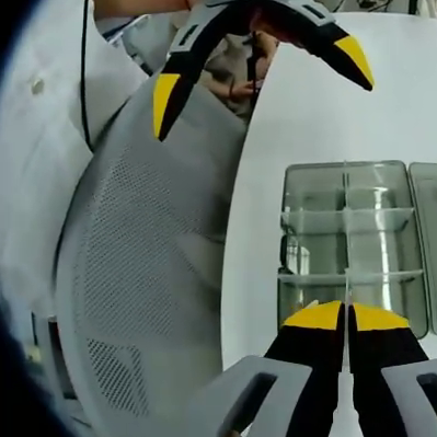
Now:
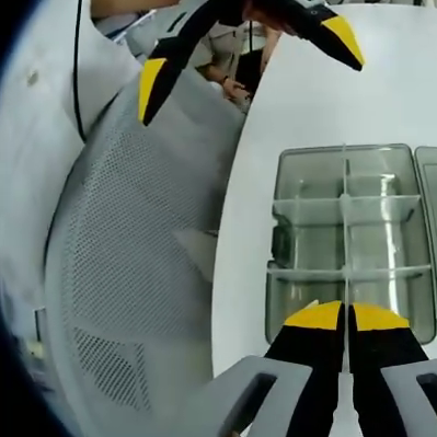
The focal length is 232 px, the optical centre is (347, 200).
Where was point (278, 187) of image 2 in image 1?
[285, 200]
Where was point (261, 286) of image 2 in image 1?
[272, 292]
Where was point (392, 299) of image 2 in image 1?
[386, 300]
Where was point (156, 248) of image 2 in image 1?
[165, 255]
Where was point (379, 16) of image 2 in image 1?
[378, 27]
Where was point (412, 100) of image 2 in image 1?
[406, 114]
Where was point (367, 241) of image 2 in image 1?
[364, 248]
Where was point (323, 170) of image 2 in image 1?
[326, 184]
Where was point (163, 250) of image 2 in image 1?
[173, 257]
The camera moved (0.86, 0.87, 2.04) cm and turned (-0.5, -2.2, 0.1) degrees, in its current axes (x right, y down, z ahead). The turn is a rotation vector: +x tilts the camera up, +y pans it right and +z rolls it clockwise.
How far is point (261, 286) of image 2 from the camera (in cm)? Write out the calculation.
Match in image 1: (272, 292)
Lens distortion: too large to triangulate
Depth by eye ≈ 19.0 cm
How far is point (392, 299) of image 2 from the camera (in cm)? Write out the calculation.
Match in image 1: (386, 300)
Lens distortion: too large to triangulate
Depth by eye ≈ 18.0 cm
